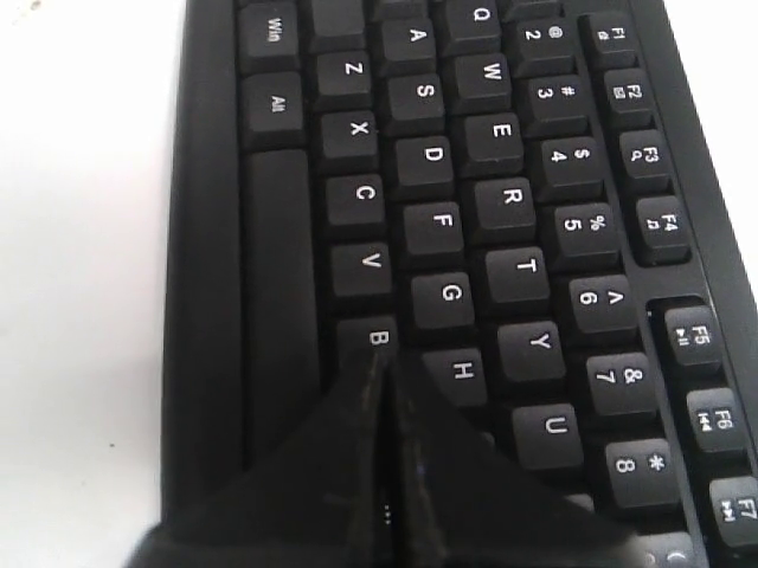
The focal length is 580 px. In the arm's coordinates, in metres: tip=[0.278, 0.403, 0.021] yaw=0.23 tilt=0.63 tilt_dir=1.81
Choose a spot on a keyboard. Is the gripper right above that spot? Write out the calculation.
Keyboard: pixel (471, 184)
Going straight down, the gripper lands at: (383, 424)
Offset right in the picture ≈ 0.021 m
Offset up in the picture ≈ 0.061 m
Picture right, in the arm's axes = (cos(yaw), sin(yaw)) = (cos(0.23), sin(0.23)) = (0.974, 0.228)
Picture up, in the arm's axes = (-sin(yaw), cos(yaw)) = (-0.228, 0.974)
Move = offset right × picture right + offset up × picture up = 0.021 × (0.974, 0.228) + 0.061 × (-0.228, 0.974) = (0.007, 0.064) m
Target = tip + move = (0.278, 0.403) + (0.007, 0.064) = (0.285, 0.467) m
Length of the move = √(0.007² + 0.064²) = 0.064 m
Lined up (within 0.02 m)? 0.064 ≥ 0.02, so no
